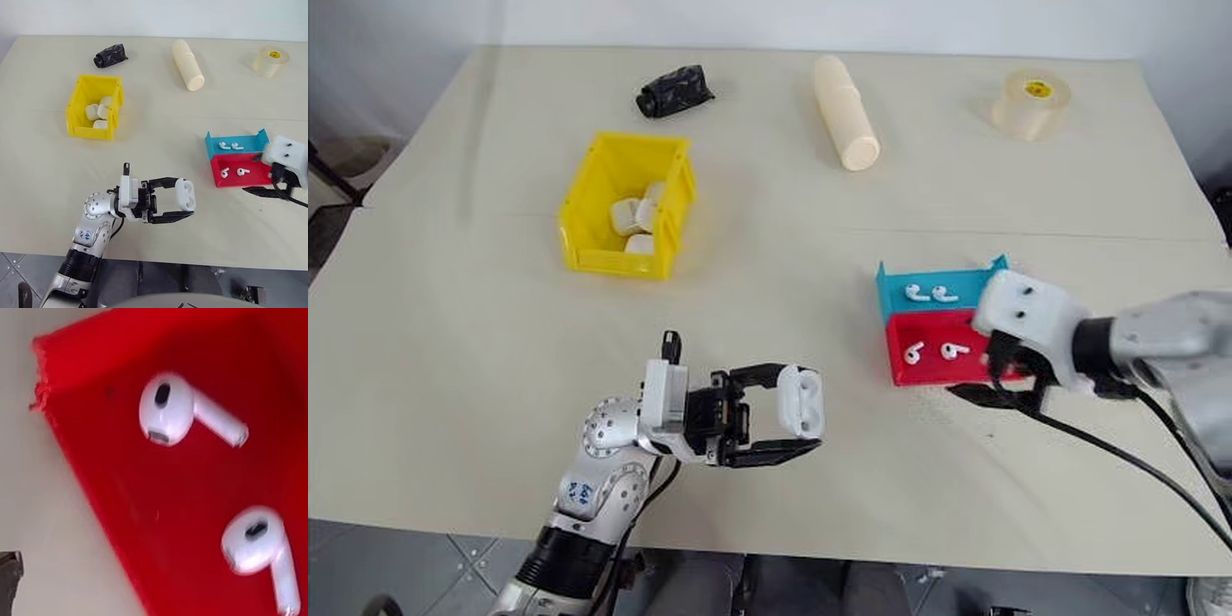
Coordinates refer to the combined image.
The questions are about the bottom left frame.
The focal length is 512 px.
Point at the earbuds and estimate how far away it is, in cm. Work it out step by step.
Pixel: (258, 545)
Endpoints: (238, 574), (291, 556)
Apparent size = sqrt((291 - 238)^2 + (574 - 556)^2) = 56 px
True size: about 2.2 cm
Distance from the camera = focal length * true size / apparent size = 512 * 2.2 / 56 = 20.1 cm
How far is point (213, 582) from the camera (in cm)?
19.7
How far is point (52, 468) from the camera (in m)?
0.192
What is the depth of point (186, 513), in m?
0.197
